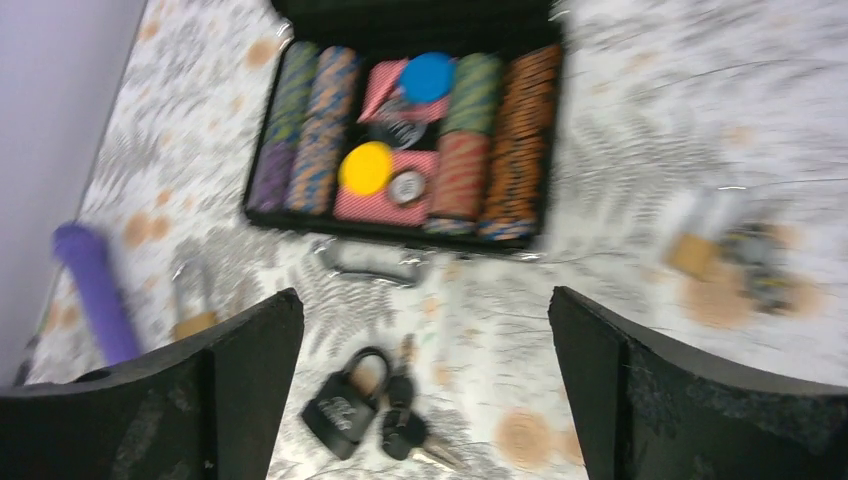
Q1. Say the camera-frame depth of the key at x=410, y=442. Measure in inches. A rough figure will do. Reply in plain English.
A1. Around 13 inches.

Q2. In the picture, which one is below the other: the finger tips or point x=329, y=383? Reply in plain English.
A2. In the picture, point x=329, y=383 is below the finger tips.

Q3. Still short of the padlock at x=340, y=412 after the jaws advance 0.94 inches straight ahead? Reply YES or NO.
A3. YES

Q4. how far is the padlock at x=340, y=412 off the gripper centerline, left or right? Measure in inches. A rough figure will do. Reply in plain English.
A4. Approximately 3 inches left.

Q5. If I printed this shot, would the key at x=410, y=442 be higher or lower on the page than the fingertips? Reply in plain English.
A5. In the shot, the key at x=410, y=442 appears lower than the fingertips.

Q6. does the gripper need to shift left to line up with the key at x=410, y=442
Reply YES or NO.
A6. YES

